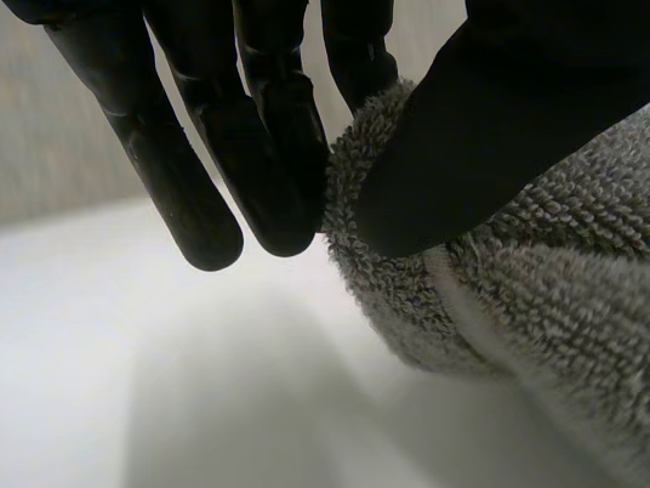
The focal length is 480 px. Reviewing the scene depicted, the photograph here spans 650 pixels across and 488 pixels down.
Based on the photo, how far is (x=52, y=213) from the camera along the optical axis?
590mm

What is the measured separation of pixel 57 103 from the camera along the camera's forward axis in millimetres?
551

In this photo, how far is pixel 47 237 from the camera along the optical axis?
0.52m

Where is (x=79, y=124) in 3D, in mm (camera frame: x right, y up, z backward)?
(-286, 139, -565)

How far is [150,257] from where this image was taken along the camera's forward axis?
0.41m

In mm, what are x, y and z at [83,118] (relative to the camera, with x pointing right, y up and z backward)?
(-280, 145, -563)

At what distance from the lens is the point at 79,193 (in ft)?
1.94

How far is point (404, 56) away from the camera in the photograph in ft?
2.13

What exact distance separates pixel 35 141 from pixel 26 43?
4.09 inches

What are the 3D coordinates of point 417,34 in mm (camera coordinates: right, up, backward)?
(125, 282, -644)

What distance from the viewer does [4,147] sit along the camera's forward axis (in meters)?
0.55

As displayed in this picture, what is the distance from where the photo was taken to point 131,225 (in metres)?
0.51

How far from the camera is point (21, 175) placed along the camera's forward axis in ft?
1.85
